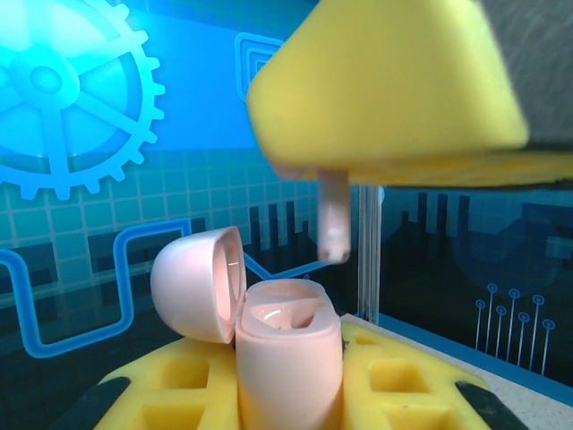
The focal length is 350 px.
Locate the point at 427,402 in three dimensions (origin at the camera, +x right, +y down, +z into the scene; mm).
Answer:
(23, 30, 56)

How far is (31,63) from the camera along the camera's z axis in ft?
1.333

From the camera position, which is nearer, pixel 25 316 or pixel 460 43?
pixel 460 43

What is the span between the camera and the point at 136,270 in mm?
511

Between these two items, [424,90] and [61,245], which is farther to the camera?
[61,245]

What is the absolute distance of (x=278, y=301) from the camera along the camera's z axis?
7.3 cm

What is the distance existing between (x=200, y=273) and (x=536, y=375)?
76.1 centimetres

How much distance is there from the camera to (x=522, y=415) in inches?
20.04

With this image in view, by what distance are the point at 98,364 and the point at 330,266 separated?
482 mm

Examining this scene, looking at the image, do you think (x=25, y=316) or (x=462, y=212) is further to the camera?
(x=462, y=212)

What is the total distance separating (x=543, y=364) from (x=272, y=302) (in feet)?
2.426

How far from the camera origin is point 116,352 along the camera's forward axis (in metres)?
0.504

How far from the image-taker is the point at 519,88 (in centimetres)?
3.9

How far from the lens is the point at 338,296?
81.7cm

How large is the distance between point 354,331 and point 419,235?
727mm

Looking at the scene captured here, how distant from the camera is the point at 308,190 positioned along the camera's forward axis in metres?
0.717

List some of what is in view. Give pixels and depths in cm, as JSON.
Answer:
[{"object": "pink earbud", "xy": [333, 219], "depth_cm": 6.0}, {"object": "pink case", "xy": [286, 358], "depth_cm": 5.8}]

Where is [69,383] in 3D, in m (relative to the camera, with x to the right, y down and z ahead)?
(-0.294, 0.229, 0.467)
